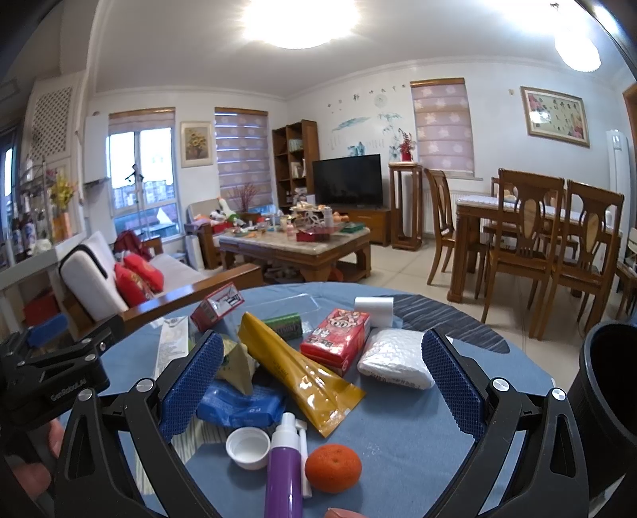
**Question:** Which of the white cap seen at column 248, row 446 and the blue wrapper seen at column 239, row 405 is at the greater distance from the camera?
a: the white cap
b: the blue wrapper
**Answer:** b

**Question:** Out of the white packet seen at column 396, row 359 and the spot at column 382, row 321, which is closer in?
a: the white packet seen at column 396, row 359
b: the spot at column 382, row 321
**Answer:** a

**Question:** Which one's nearer, the yellow pouch seen at column 299, row 369 or the red box seen at column 337, row 337?
a: the red box
b: the yellow pouch
**Answer:** b

**Question:** The purple spray bottle seen at column 285, row 466 is how far from the camera?
a: 4.5in
b: 2.6in
c: 8.1in
d: 14.3in
**Answer:** a

**Question:** How far is the spot at column 479, row 299 from where the picture was taken?
a: 98.7in
b: 66.8in
c: 145.9in
**Answer:** b

**Question:** How much more depth does the spot at column 317, row 83 have than the spot at column 199, row 438?
a: 76.4in
b: 129.0in
c: 45.3in
**Answer:** b

**Question:** the spot at column 126, row 306 vs the spot at column 173, row 132, which is further away
a: the spot at column 126, row 306
b: the spot at column 173, row 132
**Answer:** b

**Question:** What's the straight distance from the spot at column 126, row 306 over to the yellow pouch seen at column 299, row 369?
a: 41.9in
b: 24.4in
c: 71.8in
**Answer:** a

